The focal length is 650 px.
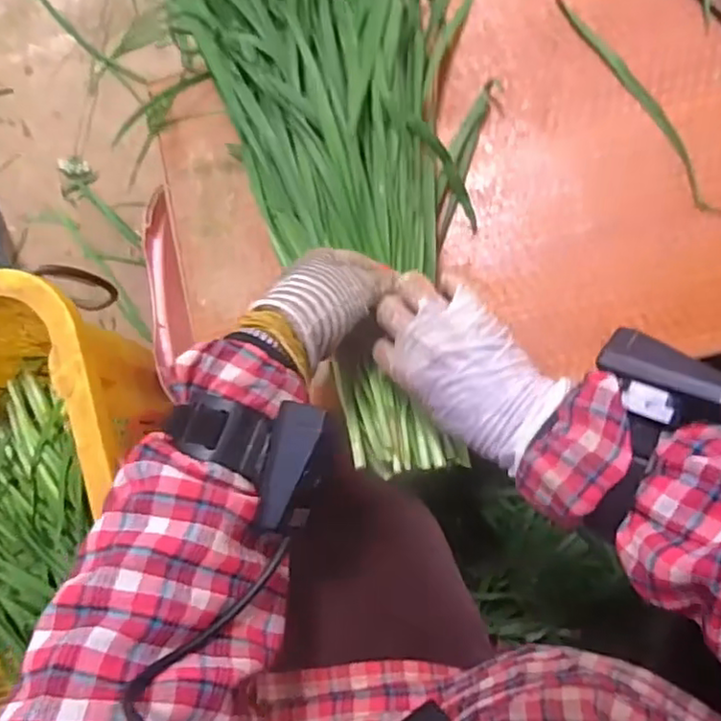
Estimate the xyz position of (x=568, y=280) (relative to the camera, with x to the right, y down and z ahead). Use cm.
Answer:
(17.0, -6.3, 52.8)

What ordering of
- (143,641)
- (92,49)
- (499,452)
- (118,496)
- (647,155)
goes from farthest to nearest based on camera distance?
(92,49) → (647,155) → (499,452) → (118,496) → (143,641)

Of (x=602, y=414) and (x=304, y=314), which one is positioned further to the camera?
(x=304, y=314)

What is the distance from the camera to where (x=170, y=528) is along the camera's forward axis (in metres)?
0.315

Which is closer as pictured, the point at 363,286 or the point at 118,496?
the point at 118,496

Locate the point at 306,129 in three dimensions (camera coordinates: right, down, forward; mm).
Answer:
(-40, -171, 500)

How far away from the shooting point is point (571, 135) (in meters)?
0.537

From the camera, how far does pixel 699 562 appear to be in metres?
0.282

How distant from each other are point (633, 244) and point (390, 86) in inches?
8.89

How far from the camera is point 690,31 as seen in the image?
20.63 inches

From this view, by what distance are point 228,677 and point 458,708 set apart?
165 mm

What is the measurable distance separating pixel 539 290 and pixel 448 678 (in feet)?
0.993

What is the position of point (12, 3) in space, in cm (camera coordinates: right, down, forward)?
(-52.9, -54.1, 103.9)

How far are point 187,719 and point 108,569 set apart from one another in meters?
0.077

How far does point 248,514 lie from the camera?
1.110 ft

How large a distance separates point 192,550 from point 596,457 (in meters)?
0.208

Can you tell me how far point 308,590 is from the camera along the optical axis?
0.426 meters

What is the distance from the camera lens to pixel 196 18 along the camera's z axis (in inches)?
21.29

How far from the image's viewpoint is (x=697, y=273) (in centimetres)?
50.2

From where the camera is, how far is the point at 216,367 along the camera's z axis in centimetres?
35.9

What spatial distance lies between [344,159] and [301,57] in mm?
88

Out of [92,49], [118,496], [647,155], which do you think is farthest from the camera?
[92,49]

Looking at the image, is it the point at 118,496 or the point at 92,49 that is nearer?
the point at 118,496
